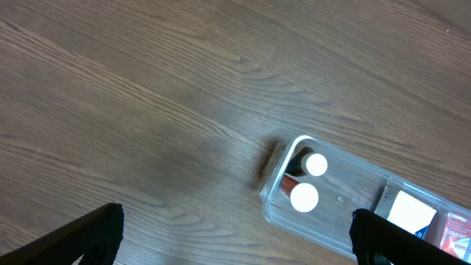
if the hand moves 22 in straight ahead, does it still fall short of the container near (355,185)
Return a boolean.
false
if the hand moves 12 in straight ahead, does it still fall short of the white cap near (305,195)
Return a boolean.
false
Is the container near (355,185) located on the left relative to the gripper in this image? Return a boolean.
false
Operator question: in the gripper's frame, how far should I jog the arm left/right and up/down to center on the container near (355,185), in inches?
right: 8.7 in; down: 8.2 in
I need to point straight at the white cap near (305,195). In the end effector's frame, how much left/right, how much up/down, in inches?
right: 3.2 in; down: 4.7 in
